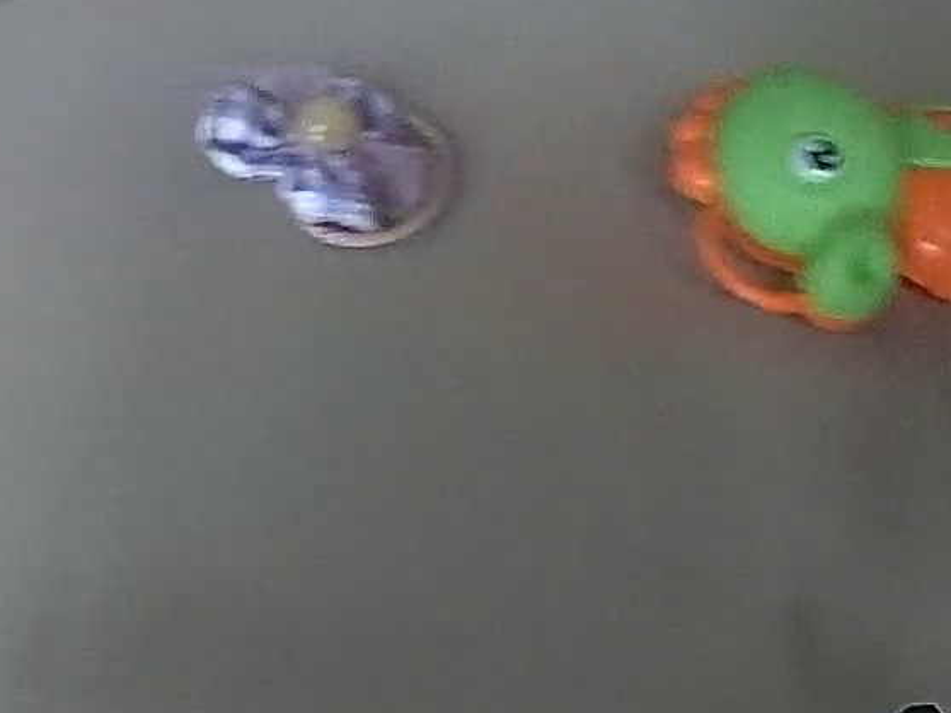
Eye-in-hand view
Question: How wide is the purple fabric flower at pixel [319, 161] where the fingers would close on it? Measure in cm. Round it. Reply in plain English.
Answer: Edge to edge, the purple fabric flower at pixel [319, 161] spans 4 centimeters.

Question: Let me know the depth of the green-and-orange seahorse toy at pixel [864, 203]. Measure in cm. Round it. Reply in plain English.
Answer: The z-distance from the camera to the green-and-orange seahorse toy at pixel [864, 203] is 16 centimeters.

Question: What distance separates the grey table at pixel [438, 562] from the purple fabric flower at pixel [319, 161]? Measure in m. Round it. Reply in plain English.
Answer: The estimated distance from the purple fabric flower at pixel [319, 161] to the grey table at pixel [438, 562] is 0.07 meters.

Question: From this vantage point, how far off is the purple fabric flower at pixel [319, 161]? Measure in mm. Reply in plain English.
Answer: The camera sees the purple fabric flower at pixel [319, 161] at a depth of 175 millimeters.

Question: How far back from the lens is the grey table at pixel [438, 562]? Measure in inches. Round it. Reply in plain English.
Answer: Seen from the camera, the grey table at pixel [438, 562] lies at a depth of 6 inches.

